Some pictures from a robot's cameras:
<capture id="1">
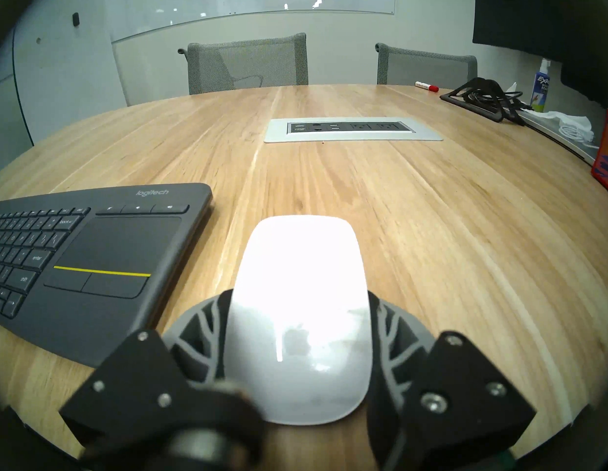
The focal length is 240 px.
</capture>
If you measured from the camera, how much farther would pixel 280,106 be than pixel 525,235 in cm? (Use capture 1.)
33.4

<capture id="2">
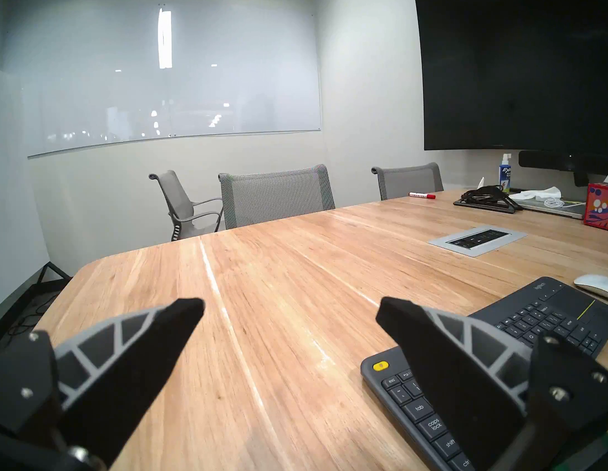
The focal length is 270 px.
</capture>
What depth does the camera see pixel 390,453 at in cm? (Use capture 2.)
18.0

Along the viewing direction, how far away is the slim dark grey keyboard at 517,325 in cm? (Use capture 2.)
27.2

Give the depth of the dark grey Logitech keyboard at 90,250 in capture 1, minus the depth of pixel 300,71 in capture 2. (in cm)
-246.8

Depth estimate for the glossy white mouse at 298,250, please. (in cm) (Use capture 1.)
12.5

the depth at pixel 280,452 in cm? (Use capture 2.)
18.8

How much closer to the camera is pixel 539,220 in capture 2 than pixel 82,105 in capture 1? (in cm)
79.5

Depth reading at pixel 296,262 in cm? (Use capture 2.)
55.3

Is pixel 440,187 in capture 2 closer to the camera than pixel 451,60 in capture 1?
no

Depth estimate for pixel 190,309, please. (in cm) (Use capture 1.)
9.1

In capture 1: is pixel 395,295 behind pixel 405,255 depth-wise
no

